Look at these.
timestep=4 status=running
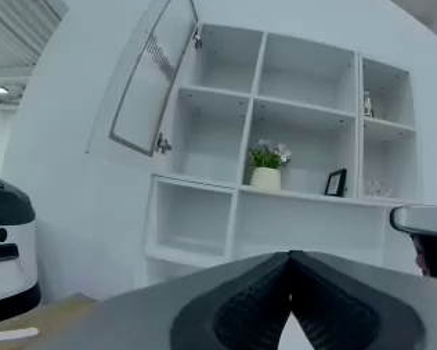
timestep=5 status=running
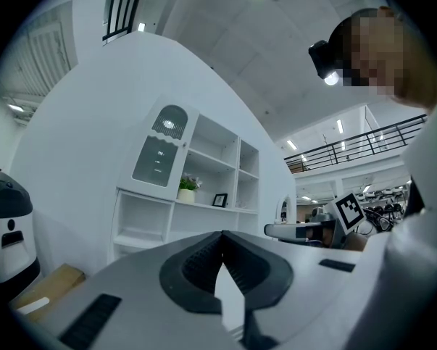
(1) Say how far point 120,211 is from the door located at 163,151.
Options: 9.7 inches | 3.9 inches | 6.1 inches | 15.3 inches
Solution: 15.3 inches
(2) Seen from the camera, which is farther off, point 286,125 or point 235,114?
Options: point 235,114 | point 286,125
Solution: point 286,125
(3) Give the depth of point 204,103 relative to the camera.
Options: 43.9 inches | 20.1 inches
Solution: 43.9 inches
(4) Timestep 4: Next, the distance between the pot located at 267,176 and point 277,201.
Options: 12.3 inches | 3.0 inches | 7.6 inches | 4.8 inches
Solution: 7.6 inches
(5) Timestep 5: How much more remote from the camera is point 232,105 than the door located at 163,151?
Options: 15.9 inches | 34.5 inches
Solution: 34.5 inches
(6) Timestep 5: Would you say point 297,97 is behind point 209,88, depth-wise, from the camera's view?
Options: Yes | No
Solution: Yes
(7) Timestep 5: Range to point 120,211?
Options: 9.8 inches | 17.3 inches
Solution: 17.3 inches
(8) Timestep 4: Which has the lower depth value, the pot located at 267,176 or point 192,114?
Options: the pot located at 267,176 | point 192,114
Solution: the pot located at 267,176
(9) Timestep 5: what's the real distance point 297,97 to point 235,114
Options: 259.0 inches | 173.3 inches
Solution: 173.3 inches
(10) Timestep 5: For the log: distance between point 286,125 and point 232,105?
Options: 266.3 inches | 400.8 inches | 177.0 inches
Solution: 177.0 inches
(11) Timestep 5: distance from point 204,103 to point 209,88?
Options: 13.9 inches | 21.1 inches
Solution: 13.9 inches
